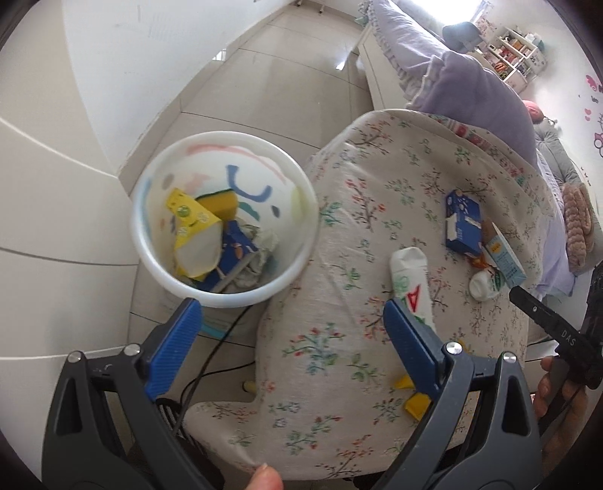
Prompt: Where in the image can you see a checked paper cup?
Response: Can't see any checked paper cup.

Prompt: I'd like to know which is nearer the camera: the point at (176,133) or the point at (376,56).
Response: The point at (176,133).

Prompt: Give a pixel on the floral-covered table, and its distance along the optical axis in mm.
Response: (339,339), 181 millimetres

